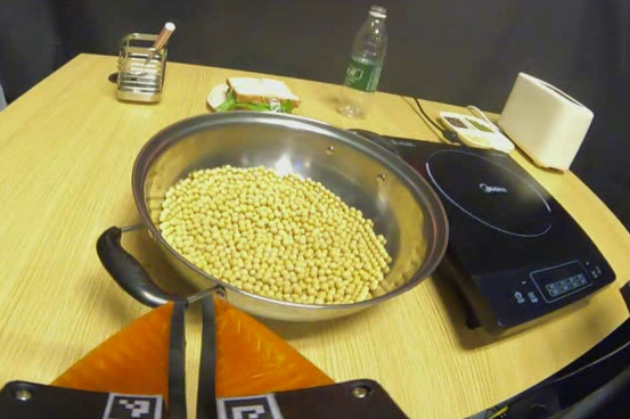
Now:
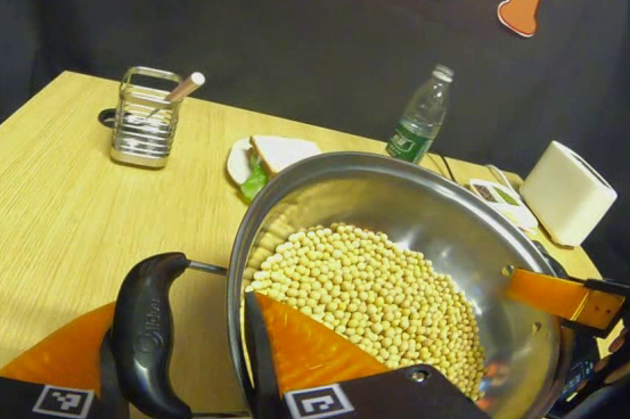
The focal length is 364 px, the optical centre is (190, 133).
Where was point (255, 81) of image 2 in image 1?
[237, 47]
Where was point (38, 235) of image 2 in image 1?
[62, 140]
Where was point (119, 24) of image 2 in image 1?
[121, 13]
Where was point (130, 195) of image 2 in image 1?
[129, 124]
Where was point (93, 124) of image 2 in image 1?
[102, 83]
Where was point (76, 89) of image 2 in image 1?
[89, 64]
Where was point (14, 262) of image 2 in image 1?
[44, 155]
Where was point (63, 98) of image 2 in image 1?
[78, 71]
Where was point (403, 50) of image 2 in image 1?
[361, 8]
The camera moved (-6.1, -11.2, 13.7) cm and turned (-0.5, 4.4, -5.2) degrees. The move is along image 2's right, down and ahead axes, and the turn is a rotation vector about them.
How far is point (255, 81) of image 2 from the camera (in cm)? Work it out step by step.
Match in image 1: (237, 47)
Lens distortion: too large to triangulate
Depth ≈ 72.2 cm
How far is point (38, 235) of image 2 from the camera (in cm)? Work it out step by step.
Match in image 1: (62, 140)
Lens distortion: too large to triangulate
Depth ≈ 29.5 cm
